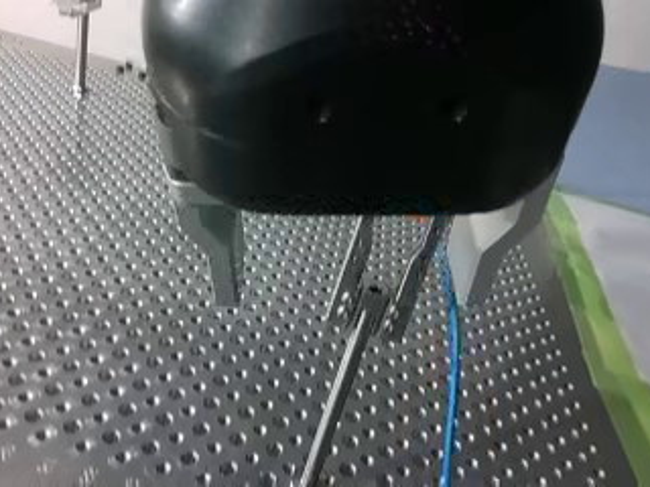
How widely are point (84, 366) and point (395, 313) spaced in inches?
7.41

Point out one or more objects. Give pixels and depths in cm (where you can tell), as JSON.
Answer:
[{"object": "blue cable", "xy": [453, 356]}, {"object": "forked clip", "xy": [370, 305], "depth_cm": 24.4}]

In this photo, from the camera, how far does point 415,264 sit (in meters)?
0.234

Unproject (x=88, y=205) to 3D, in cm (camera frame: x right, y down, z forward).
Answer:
(-19.1, -3.0, 49.5)

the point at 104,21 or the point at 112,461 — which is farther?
the point at 104,21

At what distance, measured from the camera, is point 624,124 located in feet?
3.527

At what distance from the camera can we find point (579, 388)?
44.0 cm

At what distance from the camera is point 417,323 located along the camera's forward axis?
0.467 m

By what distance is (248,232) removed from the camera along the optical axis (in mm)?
521

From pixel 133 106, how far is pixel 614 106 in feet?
2.738

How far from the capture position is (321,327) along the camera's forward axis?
42.7cm

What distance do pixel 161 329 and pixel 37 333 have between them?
2.78 inches

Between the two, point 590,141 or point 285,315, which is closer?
point 285,315

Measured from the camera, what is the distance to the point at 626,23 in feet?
4.482

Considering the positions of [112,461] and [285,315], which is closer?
[112,461]

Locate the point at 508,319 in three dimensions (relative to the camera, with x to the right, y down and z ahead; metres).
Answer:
(0.148, 0.062, 0.503)

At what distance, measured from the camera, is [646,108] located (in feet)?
3.686

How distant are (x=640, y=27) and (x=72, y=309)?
54.83 inches
